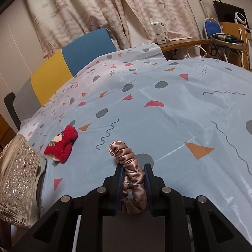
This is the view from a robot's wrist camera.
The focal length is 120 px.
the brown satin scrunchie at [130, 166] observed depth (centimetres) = 10.8
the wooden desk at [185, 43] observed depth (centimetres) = 58.1
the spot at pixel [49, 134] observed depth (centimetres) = 33.7
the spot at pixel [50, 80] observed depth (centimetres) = 78.3
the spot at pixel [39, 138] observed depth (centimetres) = 36.3
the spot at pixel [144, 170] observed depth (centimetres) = 10.9
